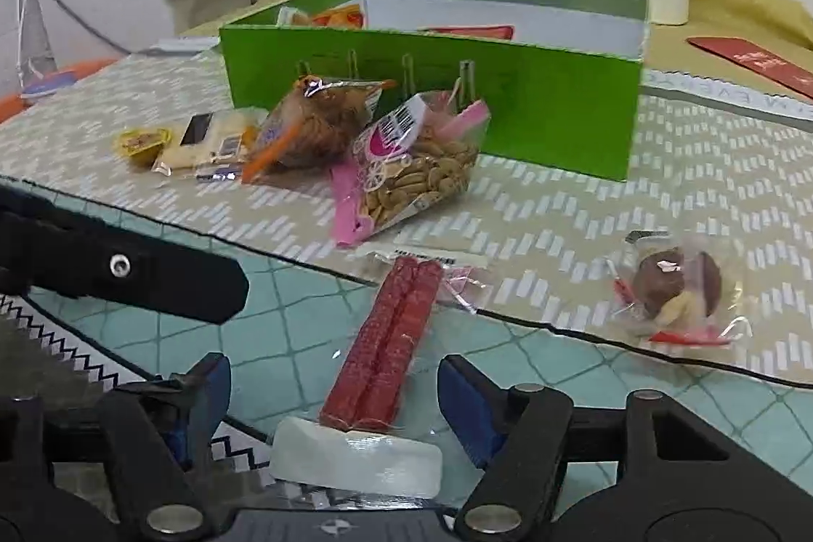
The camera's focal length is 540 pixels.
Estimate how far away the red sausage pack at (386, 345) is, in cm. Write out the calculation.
True size ≈ 2.1 cm
Opposite edges: (358, 332), (413, 358)
Size in the image = √((413 − 358)² + (358 − 332)²) = 61 px
Distance = focal length × true size ÷ size in the image = 540 × 2.1 ÷ 61 = 18.6 cm
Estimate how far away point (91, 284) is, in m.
0.11
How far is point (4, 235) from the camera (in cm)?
9.1
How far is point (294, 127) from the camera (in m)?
0.27
